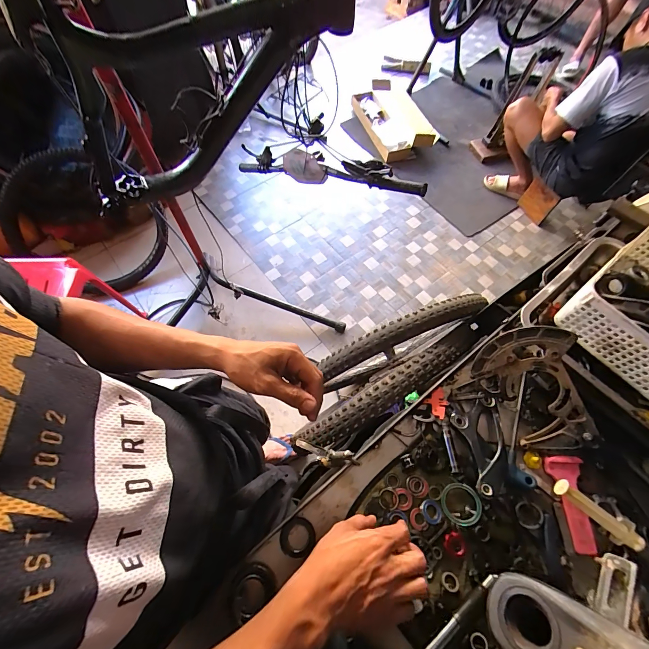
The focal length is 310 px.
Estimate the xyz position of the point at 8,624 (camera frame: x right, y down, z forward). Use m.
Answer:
(-0.145, 0.138, 0.142)

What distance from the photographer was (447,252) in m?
1.70

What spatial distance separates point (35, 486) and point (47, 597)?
0.188 ft

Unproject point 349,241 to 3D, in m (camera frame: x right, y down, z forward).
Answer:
(0.143, -0.468, 1.745)

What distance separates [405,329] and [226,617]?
1.982 ft

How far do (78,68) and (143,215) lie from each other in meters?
1.34

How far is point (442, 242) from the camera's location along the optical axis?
1.73m

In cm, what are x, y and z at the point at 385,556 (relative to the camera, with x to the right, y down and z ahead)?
(6.6, 24.9, 33.3)

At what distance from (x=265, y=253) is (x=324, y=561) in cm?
153.8

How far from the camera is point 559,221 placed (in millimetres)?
1775

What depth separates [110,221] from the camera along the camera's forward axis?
5.468 feet

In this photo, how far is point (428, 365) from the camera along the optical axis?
0.73 metres

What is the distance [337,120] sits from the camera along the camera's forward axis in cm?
210.4

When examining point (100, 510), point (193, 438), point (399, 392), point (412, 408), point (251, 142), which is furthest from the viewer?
point (251, 142)

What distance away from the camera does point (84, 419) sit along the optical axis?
23.0 centimetres

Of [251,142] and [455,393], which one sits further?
[251,142]

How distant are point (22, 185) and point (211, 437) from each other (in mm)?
1794

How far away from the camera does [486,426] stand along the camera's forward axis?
19.73 inches

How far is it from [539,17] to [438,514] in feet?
9.09

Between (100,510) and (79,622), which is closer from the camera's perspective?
(79,622)

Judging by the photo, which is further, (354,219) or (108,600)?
(354,219)

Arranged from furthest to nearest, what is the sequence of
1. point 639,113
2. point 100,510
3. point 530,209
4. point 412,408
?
point 530,209
point 639,113
point 412,408
point 100,510

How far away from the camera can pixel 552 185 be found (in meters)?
1.56
